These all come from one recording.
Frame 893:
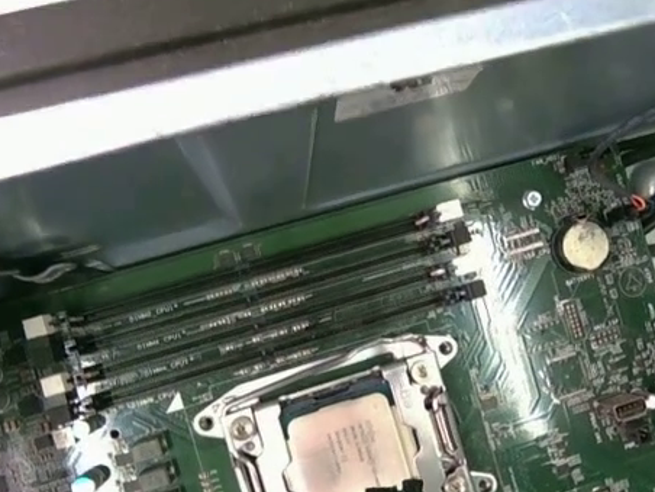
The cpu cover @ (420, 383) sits 8.3 inches from the camera.
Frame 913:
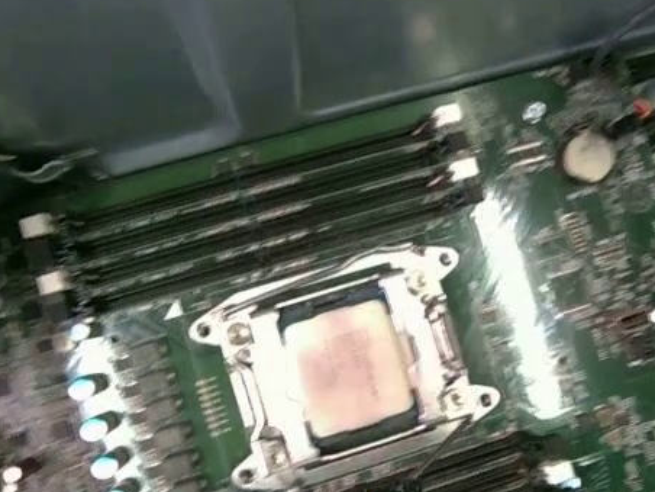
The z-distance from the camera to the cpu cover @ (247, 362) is 8.2 inches.
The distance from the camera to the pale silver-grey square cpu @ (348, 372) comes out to 8.1 inches.
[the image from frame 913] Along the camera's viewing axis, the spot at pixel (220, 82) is 6.8 inches out.
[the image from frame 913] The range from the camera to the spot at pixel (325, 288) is 8.4 inches.
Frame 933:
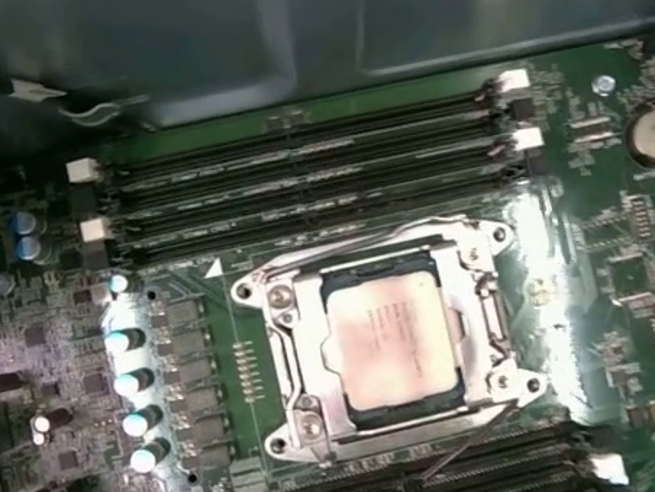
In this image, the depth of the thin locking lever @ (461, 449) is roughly 7.8 inches.
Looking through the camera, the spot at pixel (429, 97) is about 8.3 inches away.
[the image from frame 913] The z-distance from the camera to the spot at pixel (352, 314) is 8.2 inches.
